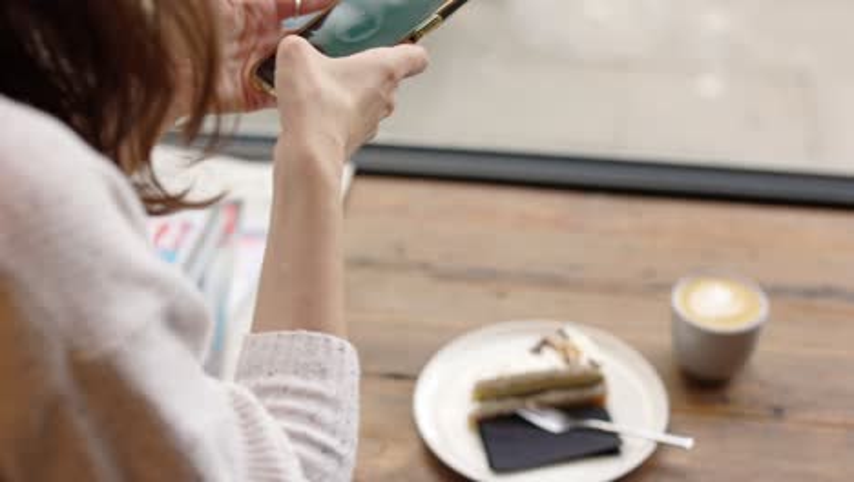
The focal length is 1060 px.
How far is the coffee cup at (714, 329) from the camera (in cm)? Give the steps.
Edges: (720, 275), (720, 383)
True size ≈ 9.9 cm
Apparent size = 383 - 275 = 108 px
Depth = focal length * true size / apparent size = 1060 * 9.9 / 108 = 97.2 cm
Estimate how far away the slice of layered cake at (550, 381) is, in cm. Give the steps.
Edges: (471, 392), (602, 372)
True size ≈ 11.9 cm
Apparent size = sqrt((602 - 471)^2 + (392 - 372)^2) = 133 px
Depth = focal length * true size / apparent size = 1060 * 11.9 / 133 = 94.8 cm
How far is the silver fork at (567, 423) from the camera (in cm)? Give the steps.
Edges: (516, 412), (691, 449)
True size ≈ 15.9 cm
Apparent size = sqrt((691 - 516)^2 + (449 - 412)^2) = 179 px
Depth = focal length * true size / apparent size = 1060 * 15.9 / 179 = 94.2 cm
